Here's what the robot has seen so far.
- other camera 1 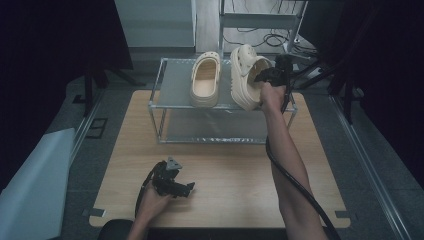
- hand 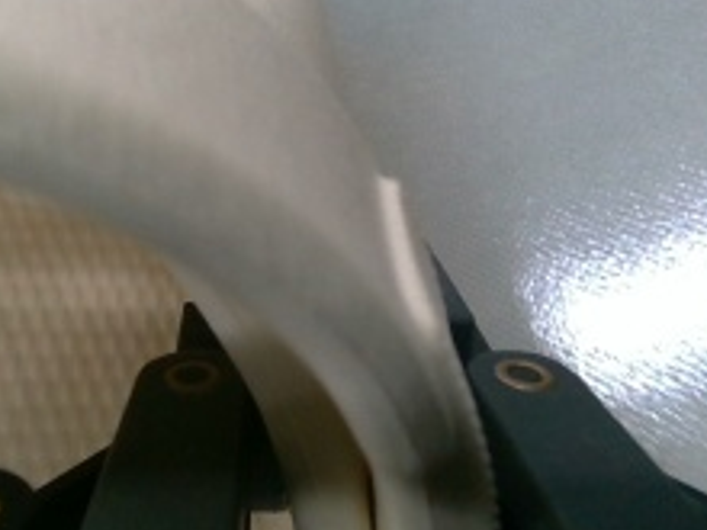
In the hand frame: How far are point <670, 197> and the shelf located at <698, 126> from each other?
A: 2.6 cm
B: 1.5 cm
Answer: B
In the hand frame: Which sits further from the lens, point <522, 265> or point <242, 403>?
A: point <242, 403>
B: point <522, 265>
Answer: B
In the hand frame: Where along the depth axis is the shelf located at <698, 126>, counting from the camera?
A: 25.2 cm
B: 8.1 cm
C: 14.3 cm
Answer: C
